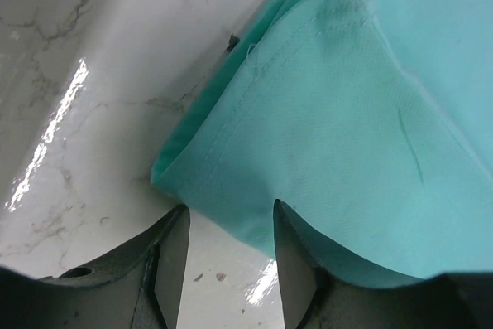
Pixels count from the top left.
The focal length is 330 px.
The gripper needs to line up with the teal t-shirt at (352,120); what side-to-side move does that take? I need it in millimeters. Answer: For the teal t-shirt at (352,120): 63 millimeters right.
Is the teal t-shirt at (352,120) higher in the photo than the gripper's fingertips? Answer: Yes.
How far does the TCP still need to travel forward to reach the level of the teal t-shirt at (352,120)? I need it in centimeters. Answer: 4 centimeters or so.
